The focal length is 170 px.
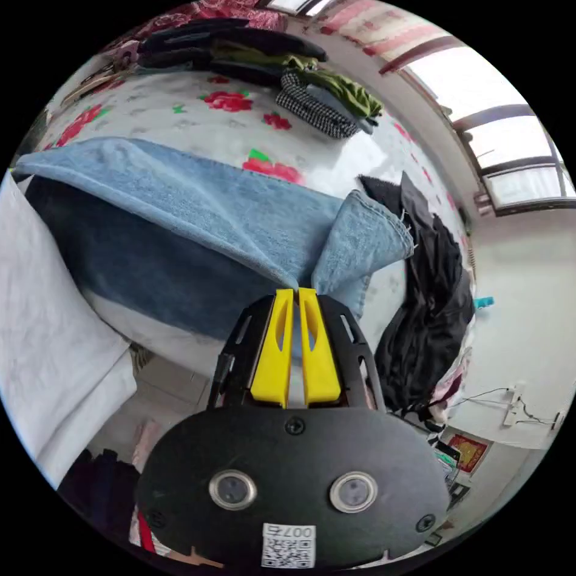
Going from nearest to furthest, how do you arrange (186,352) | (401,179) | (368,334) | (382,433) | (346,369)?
(382,433), (346,369), (186,352), (368,334), (401,179)

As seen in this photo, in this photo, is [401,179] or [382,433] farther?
[401,179]

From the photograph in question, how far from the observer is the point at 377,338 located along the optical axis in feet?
1.254

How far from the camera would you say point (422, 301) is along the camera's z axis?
413 millimetres

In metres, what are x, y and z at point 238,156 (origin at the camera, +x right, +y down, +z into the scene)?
(-0.104, -0.274, 0.288)

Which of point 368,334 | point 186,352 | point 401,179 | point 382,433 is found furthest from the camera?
point 401,179

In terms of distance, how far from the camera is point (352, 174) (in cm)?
41.0

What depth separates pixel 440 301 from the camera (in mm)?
445

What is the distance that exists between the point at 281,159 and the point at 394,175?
513 mm

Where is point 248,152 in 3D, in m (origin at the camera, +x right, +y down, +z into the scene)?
(-0.086, -0.295, 0.298)

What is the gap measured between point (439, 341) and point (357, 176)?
0.582 meters

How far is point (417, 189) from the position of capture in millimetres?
590

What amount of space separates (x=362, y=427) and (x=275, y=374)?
0.130 ft

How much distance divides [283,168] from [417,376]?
678 mm

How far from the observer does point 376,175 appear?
0.464 m

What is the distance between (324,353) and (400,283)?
493 millimetres

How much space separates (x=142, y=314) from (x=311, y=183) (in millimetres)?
418

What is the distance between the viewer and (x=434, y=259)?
473 mm

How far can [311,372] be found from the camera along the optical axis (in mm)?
65

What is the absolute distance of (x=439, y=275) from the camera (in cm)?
45.7

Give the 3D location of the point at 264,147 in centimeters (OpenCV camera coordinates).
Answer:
(-5.4, -32.4, 31.4)

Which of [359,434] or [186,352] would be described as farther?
[186,352]
